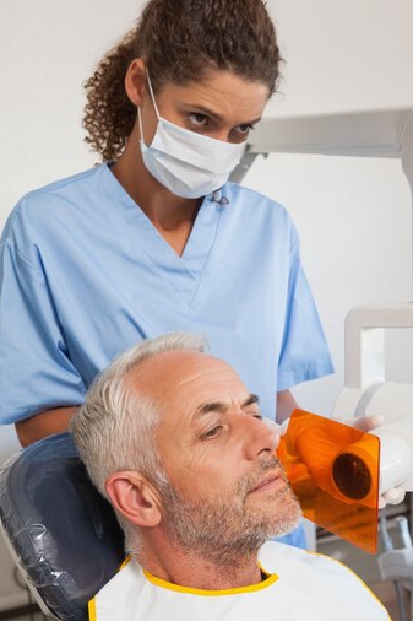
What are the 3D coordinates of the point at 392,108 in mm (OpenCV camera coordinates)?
(232, -251, 965)

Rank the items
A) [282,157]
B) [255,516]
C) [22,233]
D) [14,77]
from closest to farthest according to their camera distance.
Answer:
[255,516]
[22,233]
[14,77]
[282,157]

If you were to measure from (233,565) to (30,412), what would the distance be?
45 centimetres

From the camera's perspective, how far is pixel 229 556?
114 centimetres

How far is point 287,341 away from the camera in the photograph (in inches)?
63.0

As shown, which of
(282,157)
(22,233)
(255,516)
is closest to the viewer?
(255,516)

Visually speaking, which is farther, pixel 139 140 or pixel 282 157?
pixel 282 157

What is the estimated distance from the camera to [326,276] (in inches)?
104

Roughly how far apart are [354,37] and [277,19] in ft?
1.00

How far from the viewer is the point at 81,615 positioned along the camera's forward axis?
1064mm

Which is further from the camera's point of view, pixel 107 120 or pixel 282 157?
pixel 282 157

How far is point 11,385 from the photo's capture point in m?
1.33

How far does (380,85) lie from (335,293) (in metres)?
0.74

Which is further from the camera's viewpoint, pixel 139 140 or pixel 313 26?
pixel 313 26

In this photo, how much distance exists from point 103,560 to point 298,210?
166 centimetres

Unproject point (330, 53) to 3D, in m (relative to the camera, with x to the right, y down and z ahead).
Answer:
(0.41, -0.85, 2.58)

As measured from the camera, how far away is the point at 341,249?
105 inches

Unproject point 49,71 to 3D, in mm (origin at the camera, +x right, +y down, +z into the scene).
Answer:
(-430, -653, 2148)

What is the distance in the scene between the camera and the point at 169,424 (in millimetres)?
1154

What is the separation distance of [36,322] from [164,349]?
0.26 m

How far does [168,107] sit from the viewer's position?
4.19 feet

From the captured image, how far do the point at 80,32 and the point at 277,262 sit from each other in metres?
1.05

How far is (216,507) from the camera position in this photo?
112 centimetres
